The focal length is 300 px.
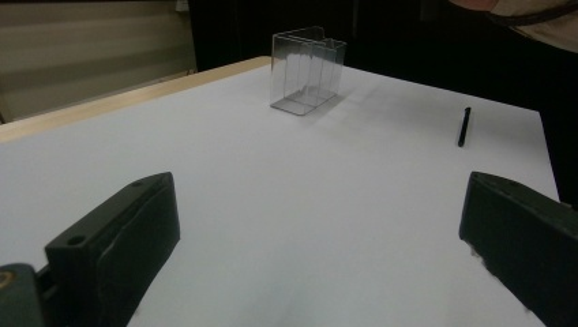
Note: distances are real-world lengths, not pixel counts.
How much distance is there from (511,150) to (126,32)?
1.652 metres

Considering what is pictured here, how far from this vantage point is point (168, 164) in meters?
0.299

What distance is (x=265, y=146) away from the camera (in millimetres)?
345

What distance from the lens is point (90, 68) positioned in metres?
1.370

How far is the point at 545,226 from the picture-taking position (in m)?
0.066

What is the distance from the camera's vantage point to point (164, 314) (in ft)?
0.567

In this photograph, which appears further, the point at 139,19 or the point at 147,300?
the point at 139,19

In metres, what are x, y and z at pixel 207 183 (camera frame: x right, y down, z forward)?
(-0.077, 0.018, 0.279)

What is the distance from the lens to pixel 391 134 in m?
0.401

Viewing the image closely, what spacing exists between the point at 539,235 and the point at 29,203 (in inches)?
12.45

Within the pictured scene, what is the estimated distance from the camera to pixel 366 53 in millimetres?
999

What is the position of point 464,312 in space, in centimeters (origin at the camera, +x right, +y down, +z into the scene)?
(11.4, 9.8, 19.2)

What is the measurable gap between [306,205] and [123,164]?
7.27 inches

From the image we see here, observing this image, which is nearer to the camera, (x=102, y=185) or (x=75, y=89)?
(x=102, y=185)

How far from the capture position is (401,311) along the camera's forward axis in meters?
0.189

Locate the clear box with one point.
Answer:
(307,72)

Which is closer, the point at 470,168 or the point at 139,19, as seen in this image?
the point at 470,168

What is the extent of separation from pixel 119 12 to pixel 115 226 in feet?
5.564
